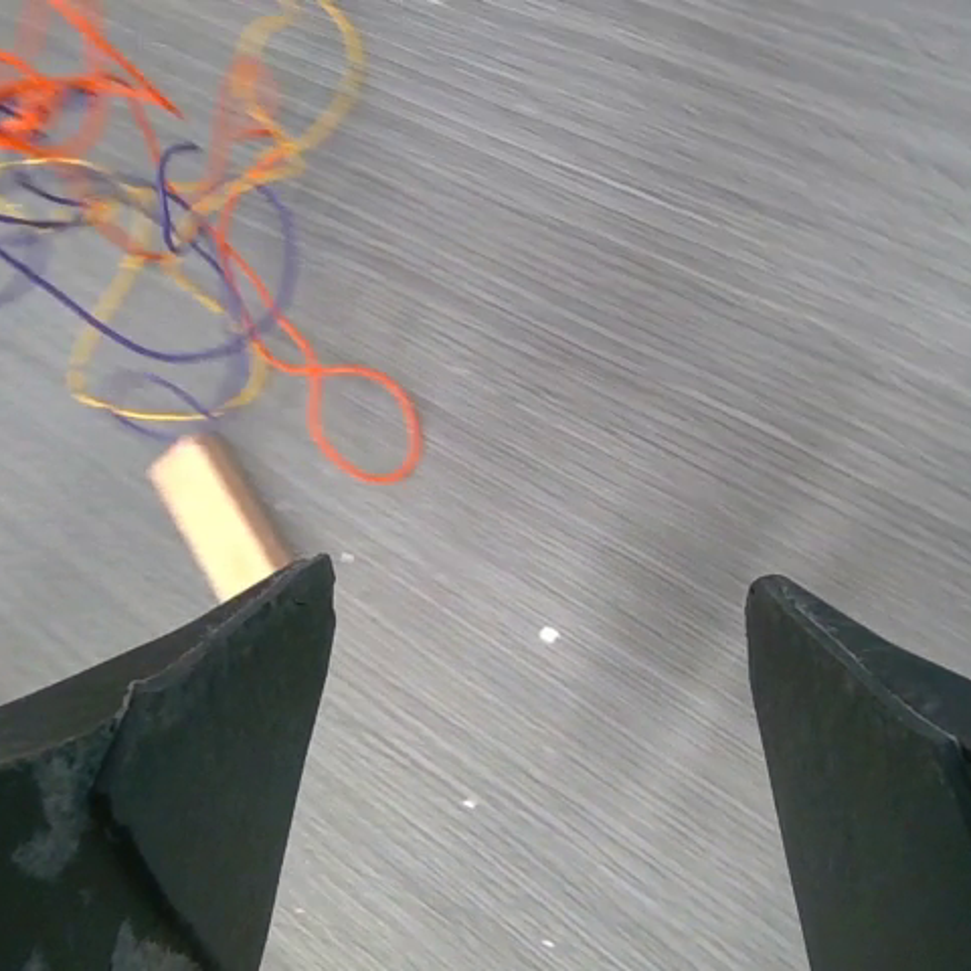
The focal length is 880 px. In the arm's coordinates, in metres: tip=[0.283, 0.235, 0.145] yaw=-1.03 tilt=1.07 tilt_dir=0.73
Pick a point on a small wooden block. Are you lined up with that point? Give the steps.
Small wooden block: pixel (241, 555)
Spot straight below the gripper: (685, 603)
Offset right in the picture ≈ -0.157 m
Offset up in the picture ≈ 0.018 m
Picture right, in the arm's axes = (cos(yaw), sin(yaw)) = (cos(-1.03), sin(-1.03)) = (0.515, -0.857)
Picture up, in the arm's axes = (-sin(yaw), cos(yaw)) = (0.857, 0.515)
Move = offset right * picture right + offset up * picture up = -0.157 * (0.515, -0.857) + 0.018 * (0.857, 0.515) = (-0.065, 0.144) m
New position = tip + move = (0.283, 0.235) + (-0.065, 0.144) = (0.218, 0.379) m
Distance to move = sqrt((-0.065)^2 + 0.144^2) = 0.158 m
Lined up (within 0.02 m)? 0.158 >= 0.02, so no
